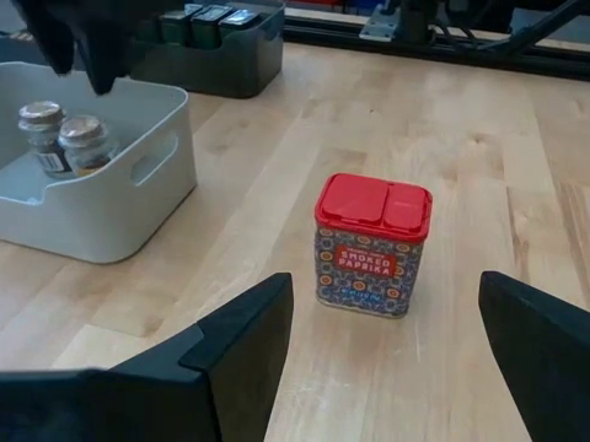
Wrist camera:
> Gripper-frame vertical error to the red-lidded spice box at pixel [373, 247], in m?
0.035 meters down
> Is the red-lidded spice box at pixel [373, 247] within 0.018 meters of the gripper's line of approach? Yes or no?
no
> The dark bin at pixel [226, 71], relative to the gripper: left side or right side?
left
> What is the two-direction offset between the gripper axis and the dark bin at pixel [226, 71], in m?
0.151 meters left, 0.066 meters up
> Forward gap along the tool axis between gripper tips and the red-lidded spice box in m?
0.114 meters
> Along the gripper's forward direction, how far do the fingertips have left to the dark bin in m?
0.405 meters
